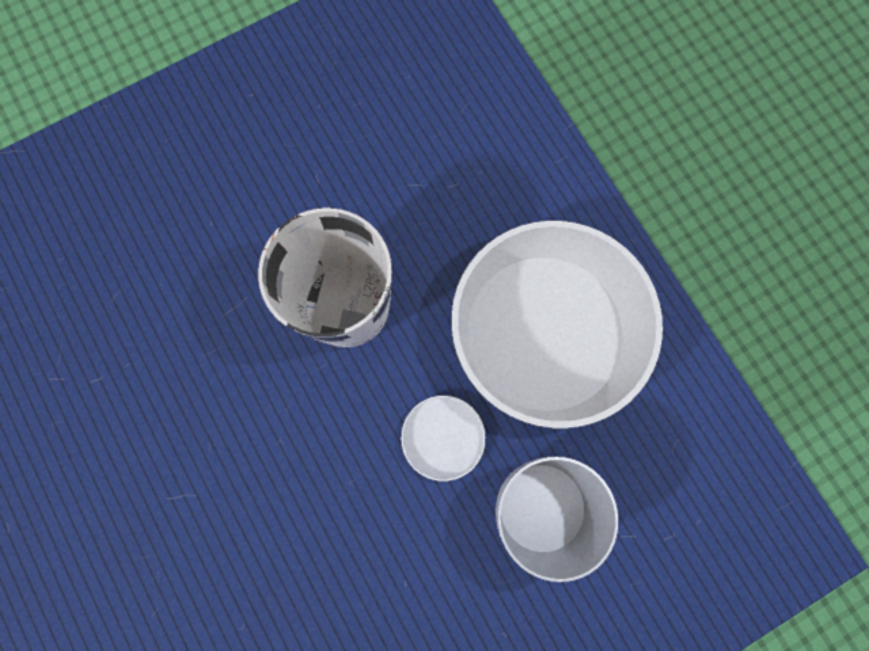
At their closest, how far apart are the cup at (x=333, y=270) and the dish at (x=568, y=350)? 44 millimeters
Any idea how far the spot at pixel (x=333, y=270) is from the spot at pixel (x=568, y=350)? 190 millimeters
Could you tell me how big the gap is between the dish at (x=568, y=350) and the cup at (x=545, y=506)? 19 millimeters
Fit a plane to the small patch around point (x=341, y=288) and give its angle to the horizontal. 0 degrees
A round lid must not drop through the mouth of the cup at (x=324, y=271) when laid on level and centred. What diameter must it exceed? 77 millimeters
